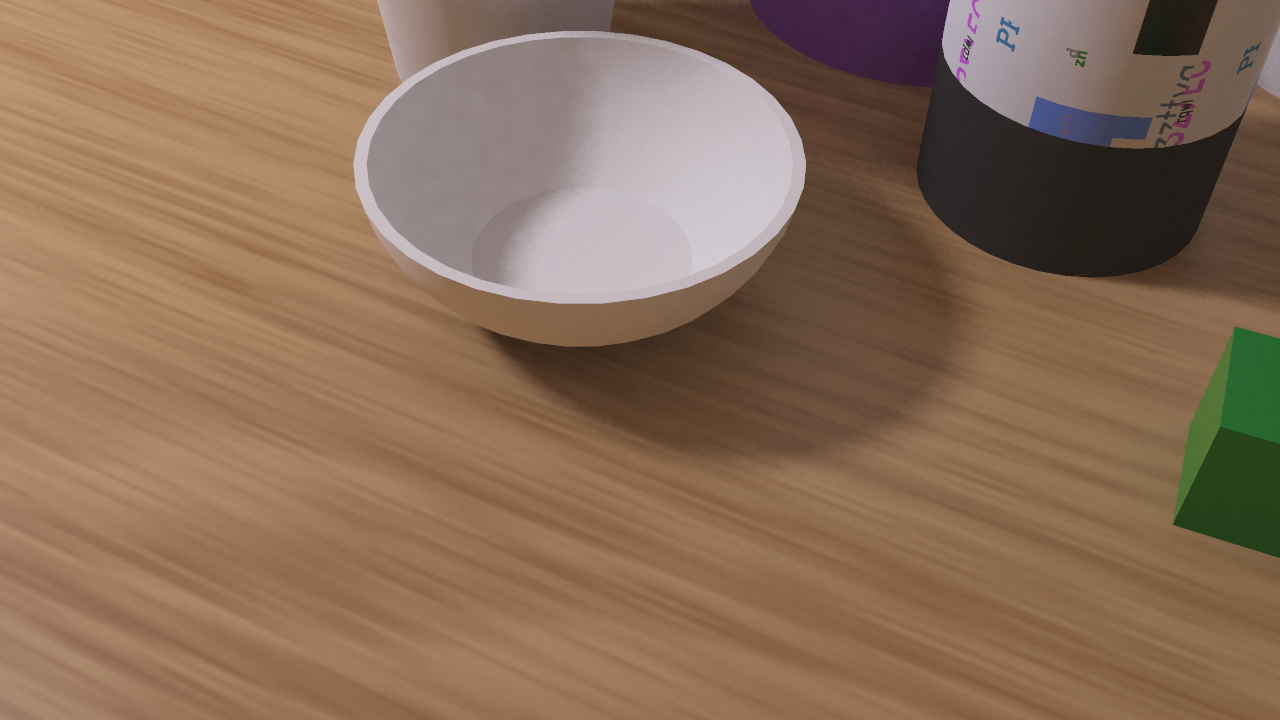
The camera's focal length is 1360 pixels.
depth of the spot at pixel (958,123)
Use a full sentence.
From the lens, the spot at pixel (958,123) is about 33.8cm away.
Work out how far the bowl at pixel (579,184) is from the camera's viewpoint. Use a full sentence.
In this image, the depth of the bowl at pixel (579,184) is roughly 35.8cm.
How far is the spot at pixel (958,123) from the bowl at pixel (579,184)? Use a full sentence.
From the spot at pixel (958,123) to the bowl at pixel (579,184) it is 9.8cm.
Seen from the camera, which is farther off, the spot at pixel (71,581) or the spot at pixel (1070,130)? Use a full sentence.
Seen from the camera, of the spot at pixel (71,581) and the spot at pixel (1070,130) the further one is the spot at pixel (1070,130).
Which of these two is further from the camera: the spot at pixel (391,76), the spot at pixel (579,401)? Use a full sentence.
Of the pair the spot at pixel (391,76) and the spot at pixel (579,401), the one farther out is the spot at pixel (391,76).
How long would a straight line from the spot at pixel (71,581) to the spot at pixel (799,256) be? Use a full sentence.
The estimated distance from the spot at pixel (799,256) to the spot at pixel (71,581) is 18.6cm.
